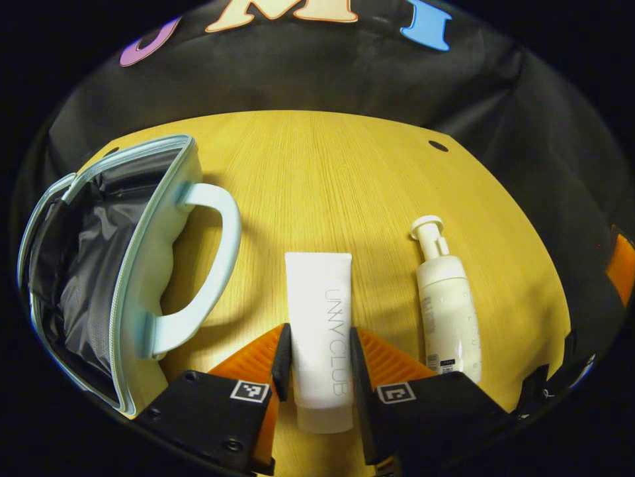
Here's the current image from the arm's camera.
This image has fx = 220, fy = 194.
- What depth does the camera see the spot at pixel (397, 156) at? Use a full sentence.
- Looking through the camera, the spot at pixel (397, 156) is about 33.0 centimeters away.
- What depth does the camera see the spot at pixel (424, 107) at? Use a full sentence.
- Looking through the camera, the spot at pixel (424, 107) is about 43.2 centimeters away.
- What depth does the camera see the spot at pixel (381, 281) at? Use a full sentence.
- Looking through the camera, the spot at pixel (381, 281) is about 17.8 centimeters away.
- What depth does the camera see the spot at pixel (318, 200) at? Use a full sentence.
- Looking through the camera, the spot at pixel (318, 200) is about 23.4 centimeters away.
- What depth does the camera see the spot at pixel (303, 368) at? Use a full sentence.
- Looking through the camera, the spot at pixel (303, 368) is about 11.0 centimeters away.
